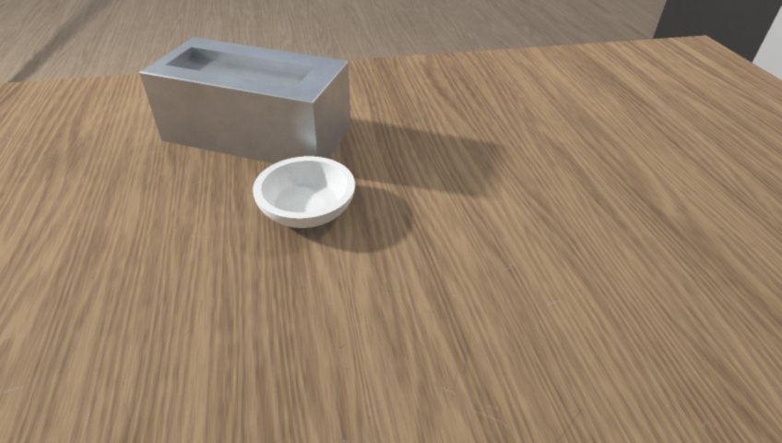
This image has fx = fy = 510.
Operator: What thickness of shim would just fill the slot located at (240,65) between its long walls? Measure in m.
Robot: 0.026 m
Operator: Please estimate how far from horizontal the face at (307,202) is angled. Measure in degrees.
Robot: 0°
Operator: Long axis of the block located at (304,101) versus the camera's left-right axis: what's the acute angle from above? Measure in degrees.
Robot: 17°
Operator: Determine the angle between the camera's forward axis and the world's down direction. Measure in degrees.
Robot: 48°
